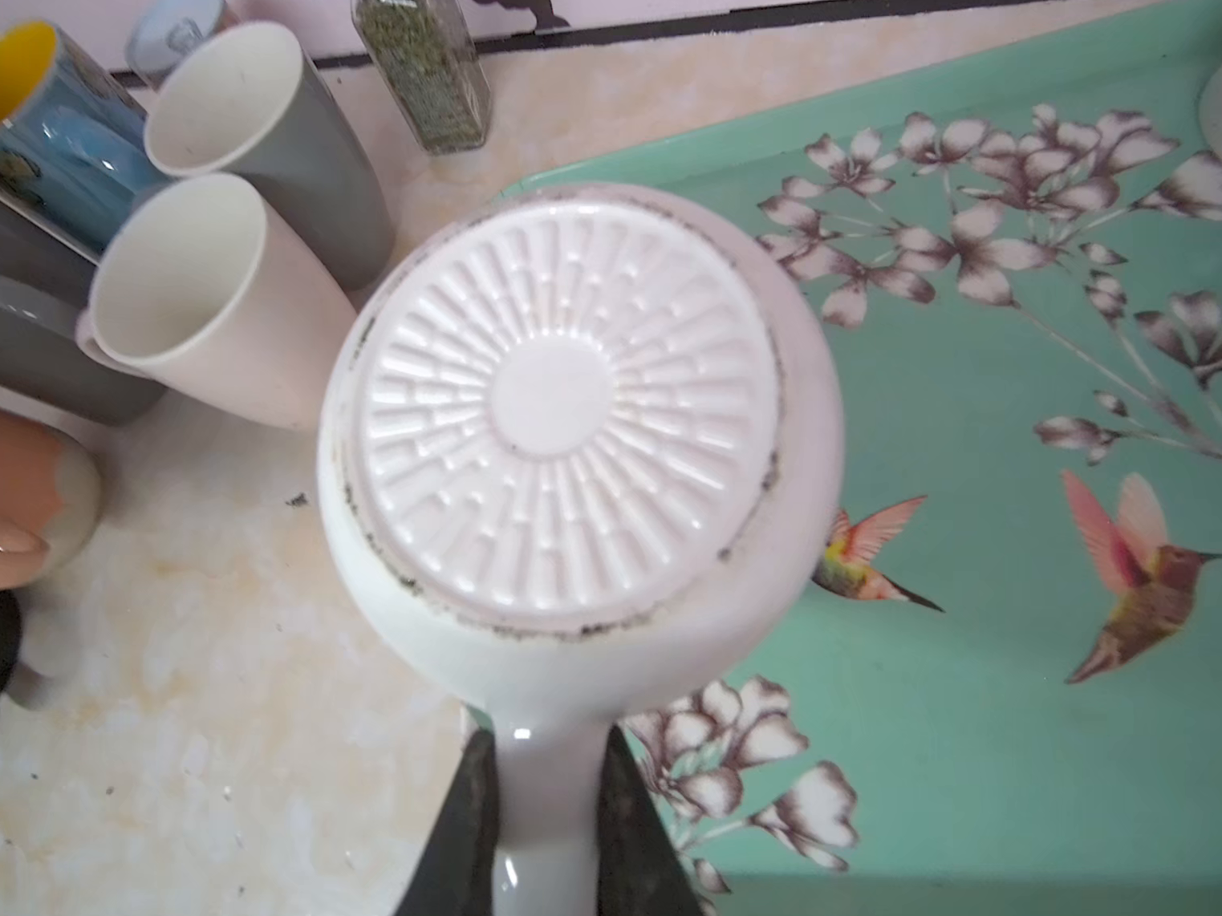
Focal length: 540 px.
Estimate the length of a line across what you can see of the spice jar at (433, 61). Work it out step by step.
True span: about 5.2 cm
Opposite edges: (385, 80), (474, 47)
Span in pixels = sqrt((474 - 385)^2 + (80 - 47)^2) = 95 px
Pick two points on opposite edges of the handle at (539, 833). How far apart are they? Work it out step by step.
True span: about 1.2 cm
Opposite edges: (499, 833), (596, 835)
Span in pixels = sqrt((596 - 499)^2 + (835 - 833)^2) = 97 px
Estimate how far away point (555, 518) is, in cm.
7.3
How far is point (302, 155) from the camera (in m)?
0.235
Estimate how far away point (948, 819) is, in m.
0.174
